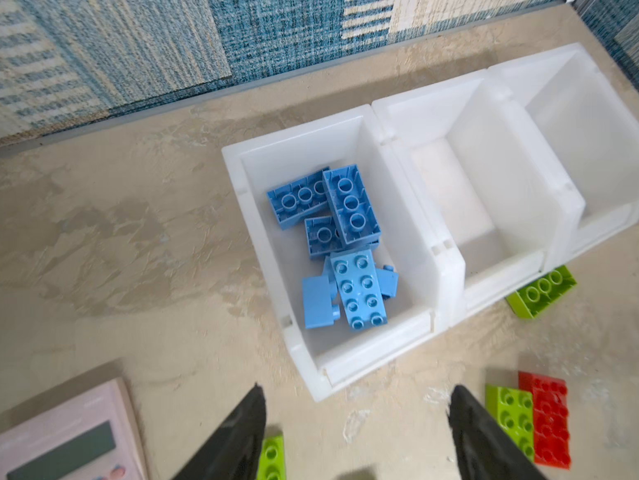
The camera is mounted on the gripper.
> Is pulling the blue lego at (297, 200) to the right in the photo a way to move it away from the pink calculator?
Yes.
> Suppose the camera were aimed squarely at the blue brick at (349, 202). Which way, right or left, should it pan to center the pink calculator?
Left.
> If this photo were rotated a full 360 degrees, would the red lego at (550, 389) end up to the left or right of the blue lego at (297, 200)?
Right.
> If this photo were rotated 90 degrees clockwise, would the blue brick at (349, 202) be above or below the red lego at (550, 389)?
Above.
